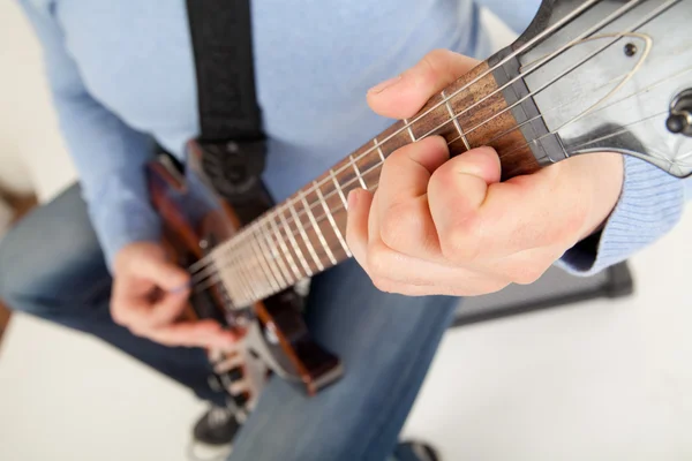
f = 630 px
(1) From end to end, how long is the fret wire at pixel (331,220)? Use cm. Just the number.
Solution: 5.1
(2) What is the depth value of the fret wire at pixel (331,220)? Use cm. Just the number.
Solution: 38.8
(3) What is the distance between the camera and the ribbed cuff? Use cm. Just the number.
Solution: 35.9
